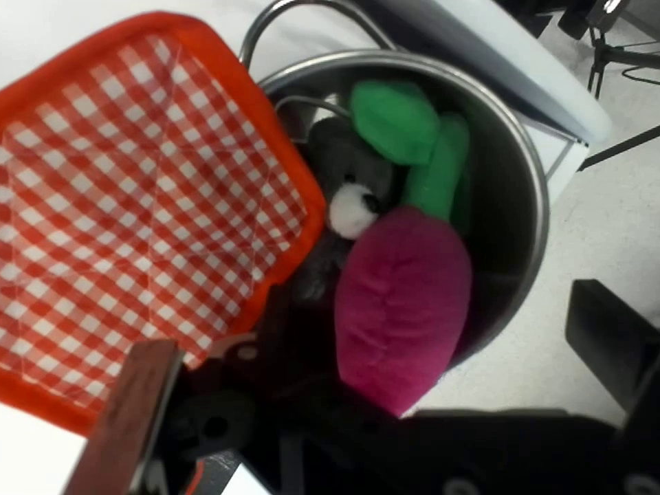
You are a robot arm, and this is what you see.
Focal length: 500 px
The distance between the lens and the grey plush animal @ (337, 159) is 180 mm.
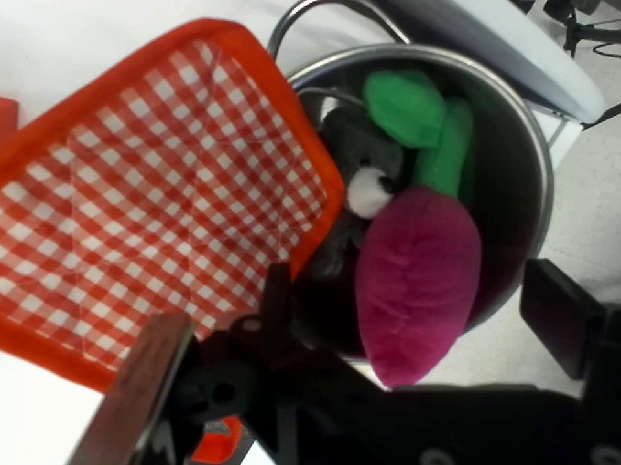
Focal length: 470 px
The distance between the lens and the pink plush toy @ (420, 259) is 157 mm.
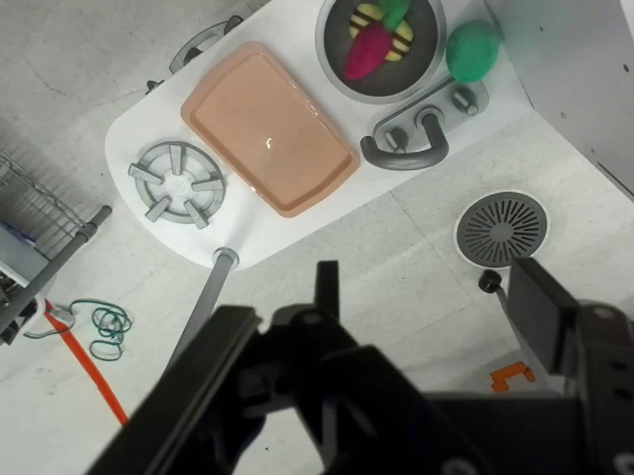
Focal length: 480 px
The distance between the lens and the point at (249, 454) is 1909 mm.
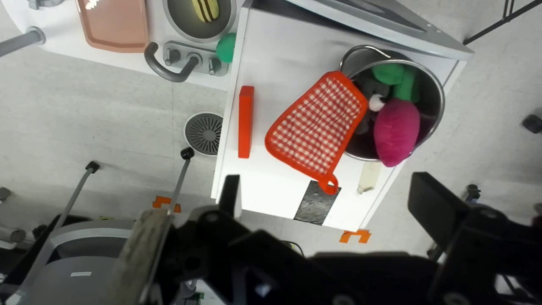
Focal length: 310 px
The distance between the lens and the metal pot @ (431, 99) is 335 mm.
